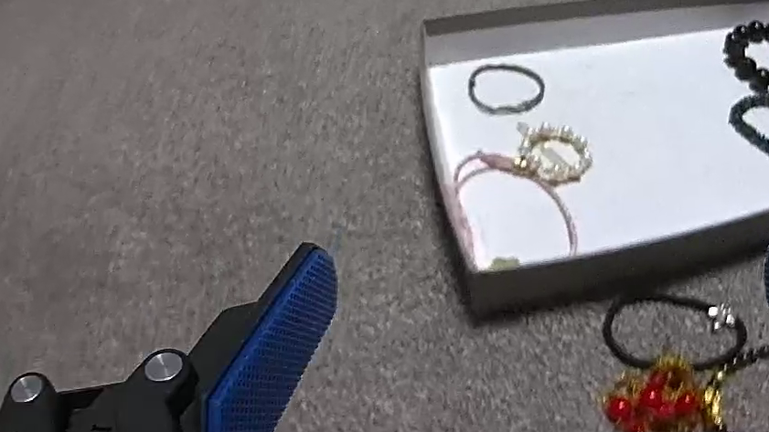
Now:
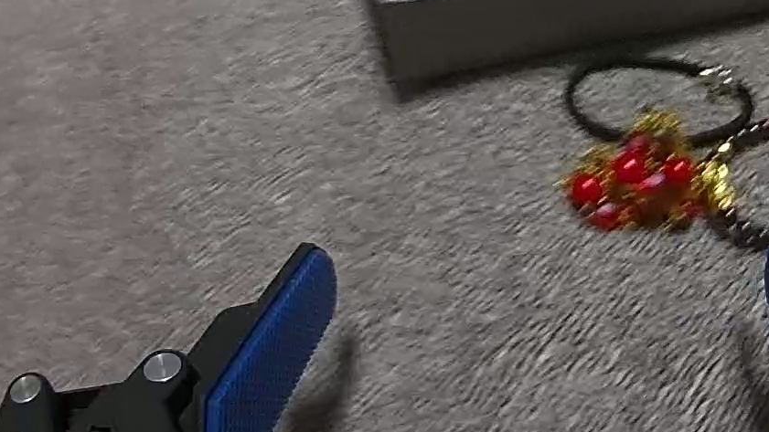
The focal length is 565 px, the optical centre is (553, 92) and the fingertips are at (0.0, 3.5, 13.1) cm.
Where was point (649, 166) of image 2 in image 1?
[665, 390]
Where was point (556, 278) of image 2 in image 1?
out of view
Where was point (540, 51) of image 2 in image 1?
[585, 289]
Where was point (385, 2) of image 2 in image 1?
[472, 265]
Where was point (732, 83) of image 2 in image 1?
[732, 319]
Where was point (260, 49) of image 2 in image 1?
[348, 263]
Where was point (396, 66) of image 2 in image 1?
[474, 304]
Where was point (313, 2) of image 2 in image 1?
[389, 219]
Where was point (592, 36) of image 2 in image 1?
[626, 277]
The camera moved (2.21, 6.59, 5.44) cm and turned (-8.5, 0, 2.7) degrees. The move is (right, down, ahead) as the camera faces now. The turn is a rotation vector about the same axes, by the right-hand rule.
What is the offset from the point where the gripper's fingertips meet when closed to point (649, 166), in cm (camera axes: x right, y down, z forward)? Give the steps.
In image 1: (665, 390)
Lens distortion: too large to triangulate
Depth ≈ 15.6 cm
Right of the camera = (x − centre x) × depth ÷ focal length = (649 − 553) × 15.6 ÷ 565 = 2.7 cm
Down from the camera = (y − centre y) × depth ÷ focal length = (166 − 92) × 15.6 ÷ 565 = 2.0 cm
Offset = (right, down, depth) − fingertips = (2.7, 2.0, 15.6) − (0.0, 3.5, 13.1) = (2.7, -1.5, 2.5) cm
Would the fingertips close on that exact spot? no
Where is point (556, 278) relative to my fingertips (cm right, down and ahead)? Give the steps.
In image 1: out of view, so can't triangulate
Depth ≈ 14.4 cm
Right of the camera ≈ 0.1 cm
Down from the camera ≈ 4.9 cm
Offset = (right, down, depth) − fingertips = (0.1, 4.9, 14.4) − (0.0, 3.5, 13.1) = (0.1, 1.4, 1.3) cm
Would the fingertips close on that exact spot? maybe
